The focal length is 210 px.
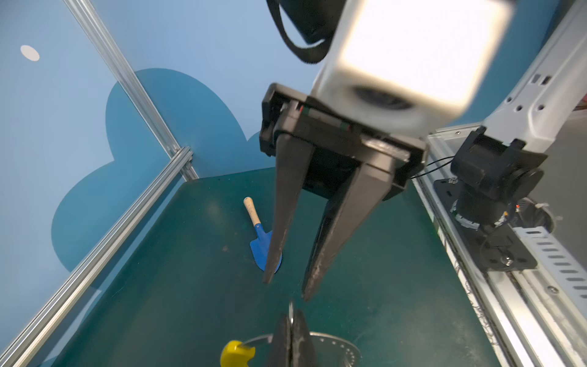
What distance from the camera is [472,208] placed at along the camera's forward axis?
33.5cm

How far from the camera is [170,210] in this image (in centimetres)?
62.1

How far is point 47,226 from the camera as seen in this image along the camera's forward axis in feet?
1.32

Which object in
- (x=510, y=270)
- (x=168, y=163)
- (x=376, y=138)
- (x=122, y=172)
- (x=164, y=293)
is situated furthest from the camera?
(x=168, y=163)

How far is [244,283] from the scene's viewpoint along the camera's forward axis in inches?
15.47

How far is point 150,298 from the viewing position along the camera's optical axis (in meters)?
0.42

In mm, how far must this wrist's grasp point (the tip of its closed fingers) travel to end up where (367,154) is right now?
91

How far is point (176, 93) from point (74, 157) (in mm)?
283

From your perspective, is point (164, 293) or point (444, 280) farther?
point (164, 293)

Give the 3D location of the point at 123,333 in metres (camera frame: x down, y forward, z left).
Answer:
(0.229, 0.386, 0.311)

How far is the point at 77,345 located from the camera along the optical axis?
0.39 m

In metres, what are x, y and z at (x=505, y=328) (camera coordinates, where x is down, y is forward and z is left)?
(0.149, 0.261, -0.278)

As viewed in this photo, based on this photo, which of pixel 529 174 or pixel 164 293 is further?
pixel 164 293

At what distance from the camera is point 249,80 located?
0.55 metres

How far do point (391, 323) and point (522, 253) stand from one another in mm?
222

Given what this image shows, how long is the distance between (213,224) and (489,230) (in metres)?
0.56

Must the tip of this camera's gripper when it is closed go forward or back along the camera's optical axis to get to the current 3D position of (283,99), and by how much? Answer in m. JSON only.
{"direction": "forward", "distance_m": 0.033}

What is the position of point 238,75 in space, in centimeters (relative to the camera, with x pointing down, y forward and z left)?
(-31.2, 54.4, 13.2)

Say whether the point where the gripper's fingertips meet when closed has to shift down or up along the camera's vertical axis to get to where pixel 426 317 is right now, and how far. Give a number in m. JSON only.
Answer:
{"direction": "down", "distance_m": 0.099}

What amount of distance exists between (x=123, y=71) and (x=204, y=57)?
22.1 centimetres

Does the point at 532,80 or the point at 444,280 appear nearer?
the point at 532,80

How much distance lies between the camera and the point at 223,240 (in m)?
0.48

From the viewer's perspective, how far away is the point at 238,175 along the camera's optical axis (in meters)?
0.66

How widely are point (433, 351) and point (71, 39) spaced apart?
2.862 feet

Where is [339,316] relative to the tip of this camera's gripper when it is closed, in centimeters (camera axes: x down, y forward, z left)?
(11.2, 22.1, -7.9)

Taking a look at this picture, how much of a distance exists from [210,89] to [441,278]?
658mm

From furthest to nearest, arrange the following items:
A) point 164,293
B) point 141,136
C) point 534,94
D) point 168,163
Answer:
point 168,163 > point 141,136 > point 164,293 > point 534,94
